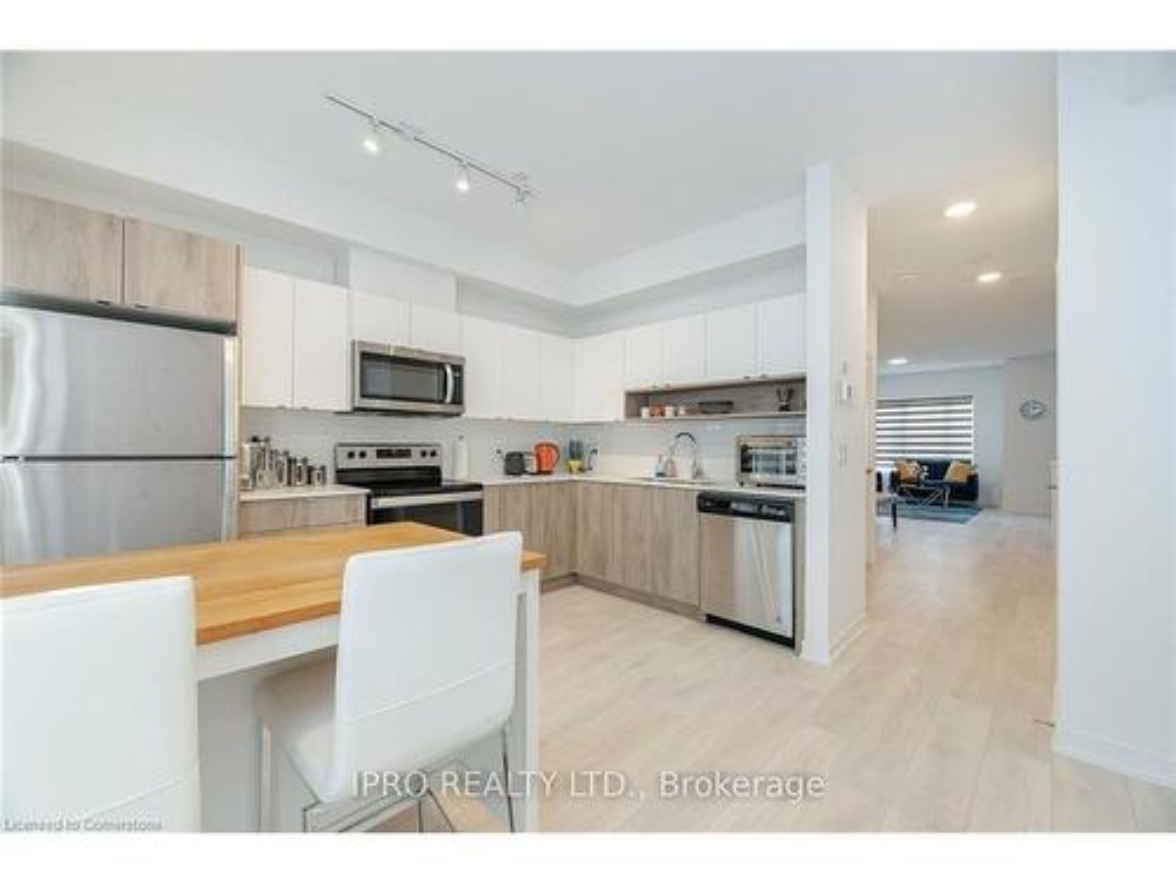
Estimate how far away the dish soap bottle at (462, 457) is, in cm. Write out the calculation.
Endpoints: (461, 434), (461, 480)
Physical size ≈ 34.7 cm
Apparent size = 480 - 434 = 46 px
Focal length ≈ 500 px
Distance from the camera = focal length × physical size / apparent size = 500 × 34.7 / 46 = 377.2 cm
